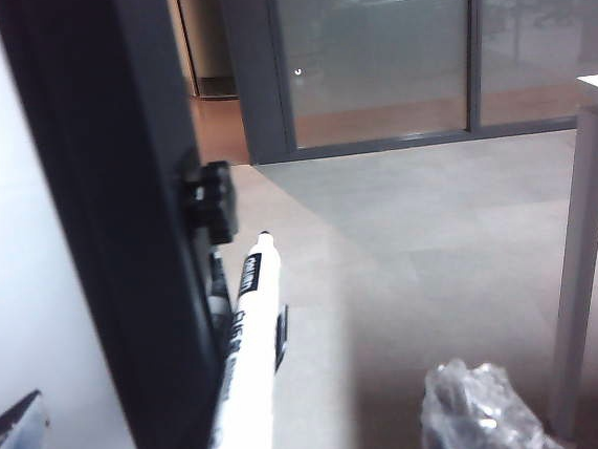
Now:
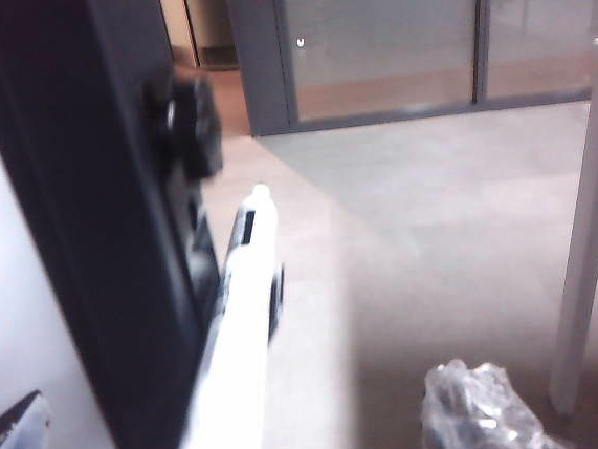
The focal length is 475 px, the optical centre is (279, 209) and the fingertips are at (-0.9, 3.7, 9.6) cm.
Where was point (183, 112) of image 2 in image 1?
[209, 191]
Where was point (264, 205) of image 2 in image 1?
[269, 252]
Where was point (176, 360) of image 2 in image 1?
[201, 386]
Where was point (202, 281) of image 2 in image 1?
[219, 316]
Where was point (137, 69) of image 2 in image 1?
[176, 158]
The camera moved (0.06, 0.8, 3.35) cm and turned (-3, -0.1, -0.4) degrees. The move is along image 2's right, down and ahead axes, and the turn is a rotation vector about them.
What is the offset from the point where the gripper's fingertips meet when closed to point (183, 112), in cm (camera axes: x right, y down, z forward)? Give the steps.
In image 1: (209, 191)
Lens distortion: small
Without the rotation = (209, 191) rotated by (3, 0.1, 0.4) degrees = (210, 166)
Shift in y = 166 - 112 = 54 px
Pixels from centre = 166 - 209 = -43 px
Depth = (focal length * move down - pixels from centre * move ahead) / shift = (475 * 0.8 - (-43) * 3.35) / 54 = (380 - (-144.05)) / 54 = 524.05 / 54 = 9.7 cm
Right of the camera = (x - centre x) * depth / focal length = (183 - 279) * 9.7 / 475 = -2.0 cm
Down from the camera = (y - centre y) * depth / focal length = (112 - 209) * 9.7 / 475 = -2.0 cm
From the fingertips = (right, down, depth) - fingertips = (-2.0, -2.0, 9.7) - (-0.9, 3.7, 9.6) = (-1.1, -5.7, 0.1) cm
If I closed now, would that point be between the fingertips? no
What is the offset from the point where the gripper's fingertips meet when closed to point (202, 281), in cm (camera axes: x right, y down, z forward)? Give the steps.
In image 1: (219, 316)
Lens distortion: small
Without the rotation = (219, 316) rotated by (3, 0.1, 0.4) degrees = (220, 290)
Shift in x = 220 - 202 = 18 px
Pixels from centre = 220 - 279 = -59 px
Depth = (focal length * move right - pixels from centre * move ahead) / shift = (475 * 0.06 - (-59) * 3.35) / 18 = (28.5 - (-197.65)) / 18 = 226.15 / 18 = 12.6 cm
Right of the camera = (x - centre x) * depth / focal length = (202 - 279) * 12.6 / 475 = -2.0 cm
Down from the camera = (y - centre y) * depth / focal length = (281 - 209) * 12.6 / 475 = 1.9 cm
From the fingertips = (right, down, depth) - fingertips = (-2.0, 1.9, 12.6) - (-0.9, 3.7, 9.6) = (-1.1, -1.8, 3.0) cm
If I closed now, would that point be between the fingertips? no
